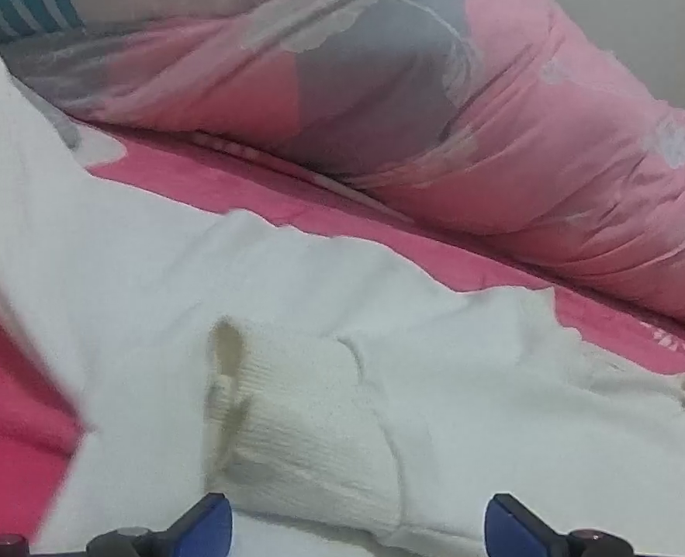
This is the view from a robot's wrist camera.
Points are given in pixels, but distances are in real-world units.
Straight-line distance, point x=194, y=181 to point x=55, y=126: 106 mm.
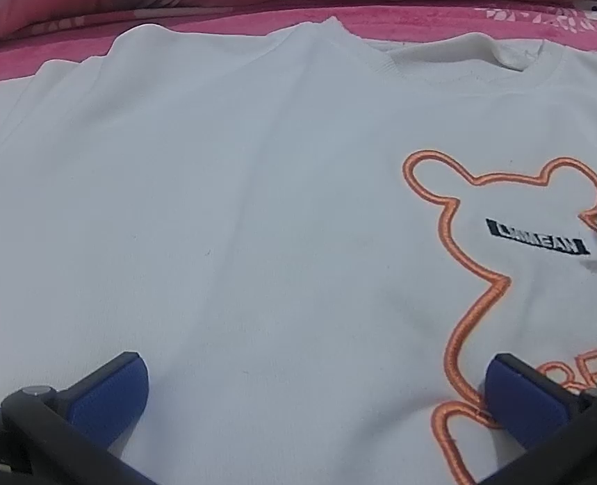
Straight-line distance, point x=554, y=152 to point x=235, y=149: 167 mm.
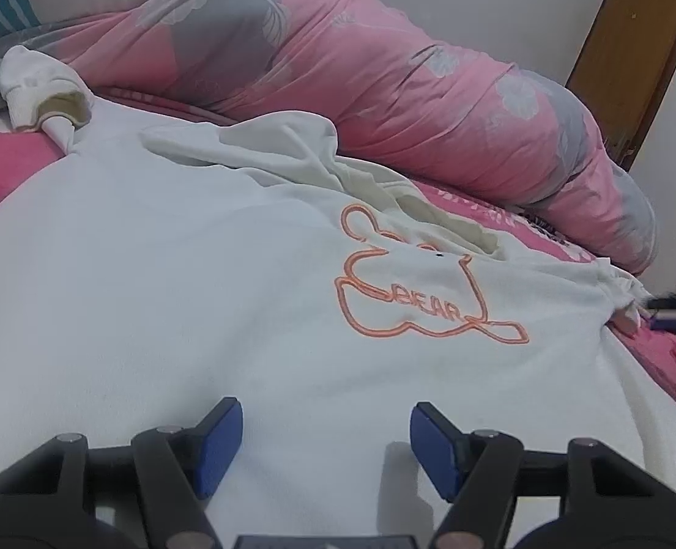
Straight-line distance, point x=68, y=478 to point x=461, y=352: 200 mm.
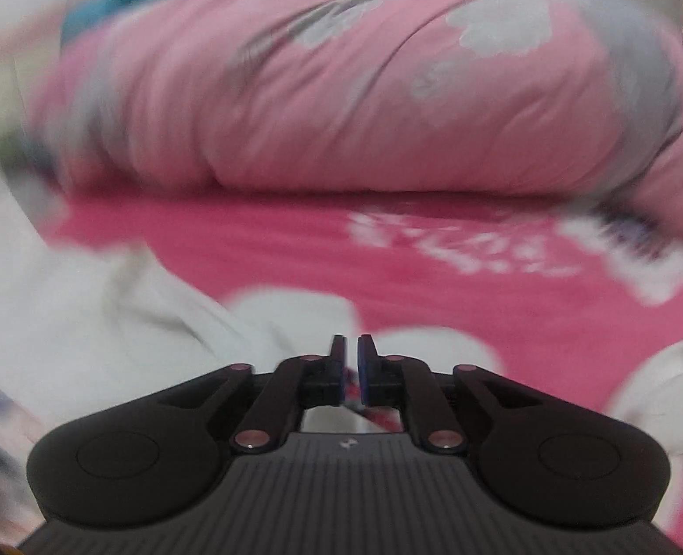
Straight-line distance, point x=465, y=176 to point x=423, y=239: 83 mm.
